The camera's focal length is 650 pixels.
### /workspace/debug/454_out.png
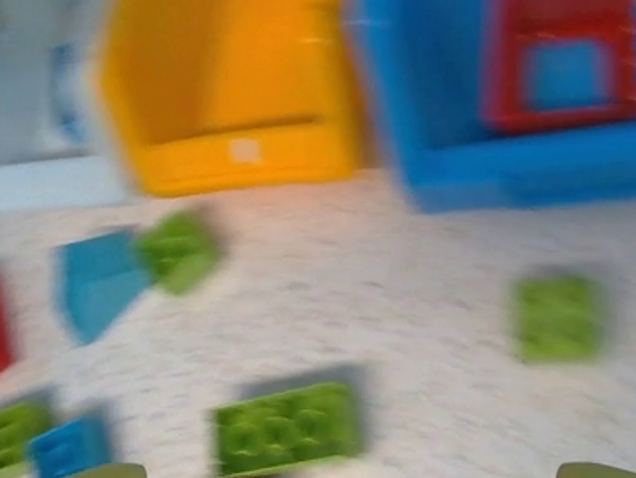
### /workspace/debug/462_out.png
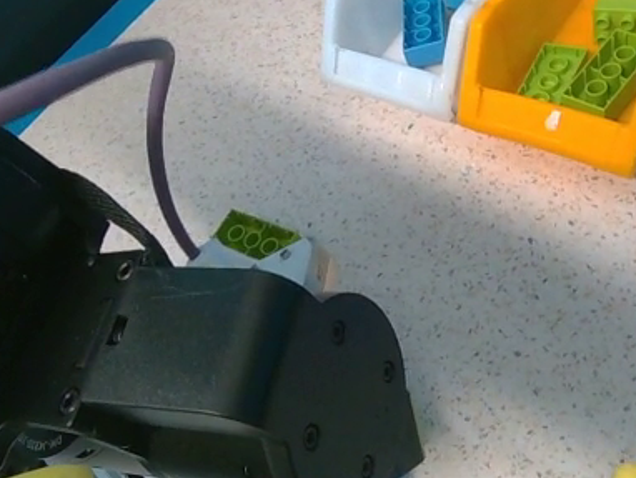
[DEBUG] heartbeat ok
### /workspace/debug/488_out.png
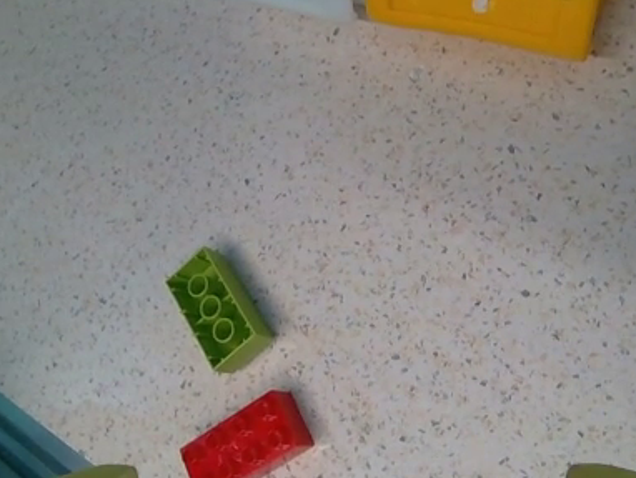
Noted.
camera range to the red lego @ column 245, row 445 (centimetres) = 33
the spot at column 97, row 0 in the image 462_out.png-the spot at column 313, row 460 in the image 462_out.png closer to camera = spot at column 313, row 460 in the image 462_out.png
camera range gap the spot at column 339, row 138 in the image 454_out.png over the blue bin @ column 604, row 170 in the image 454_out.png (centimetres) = 6
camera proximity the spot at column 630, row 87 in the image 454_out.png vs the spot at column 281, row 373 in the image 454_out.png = spot at column 630, row 87 in the image 454_out.png
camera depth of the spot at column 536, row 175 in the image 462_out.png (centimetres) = 42
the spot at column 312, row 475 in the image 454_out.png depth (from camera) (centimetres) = 29
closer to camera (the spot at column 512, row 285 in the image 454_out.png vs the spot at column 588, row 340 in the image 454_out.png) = spot at column 588, row 340 in the image 454_out.png
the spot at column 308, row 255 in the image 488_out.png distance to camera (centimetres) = 36
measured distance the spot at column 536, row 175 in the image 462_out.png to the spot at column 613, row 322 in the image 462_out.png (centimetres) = 11
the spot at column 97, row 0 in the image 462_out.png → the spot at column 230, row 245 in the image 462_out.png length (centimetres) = 46
